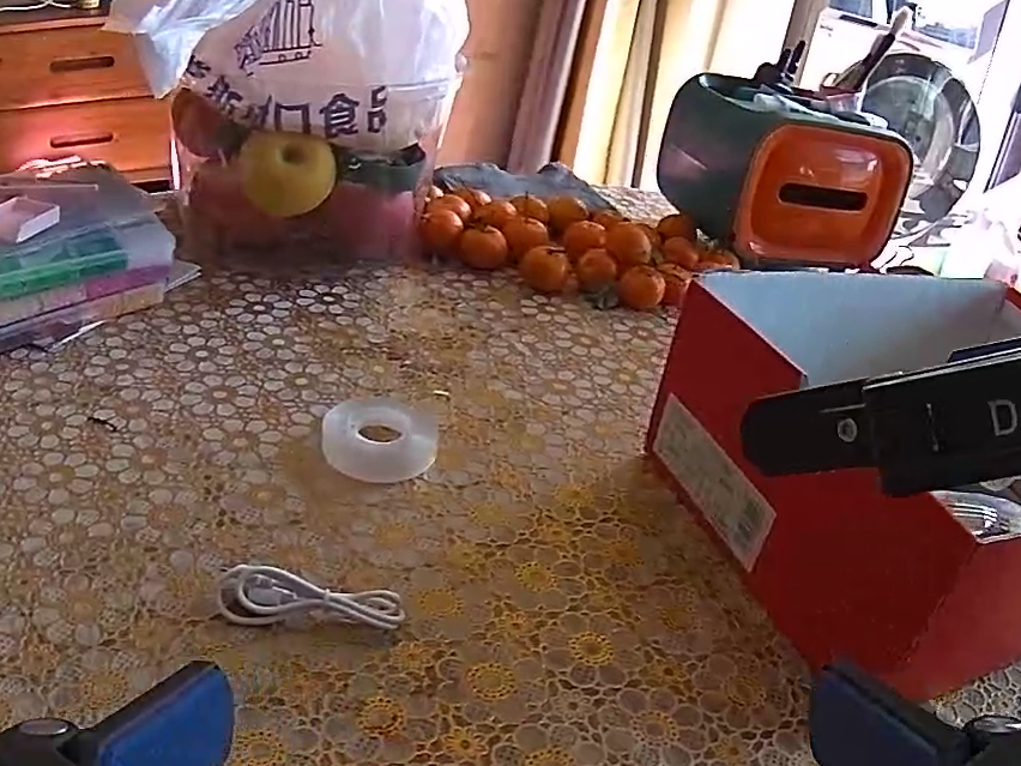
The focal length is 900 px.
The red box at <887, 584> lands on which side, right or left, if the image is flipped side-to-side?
Left
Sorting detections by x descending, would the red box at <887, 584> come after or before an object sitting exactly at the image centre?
Before
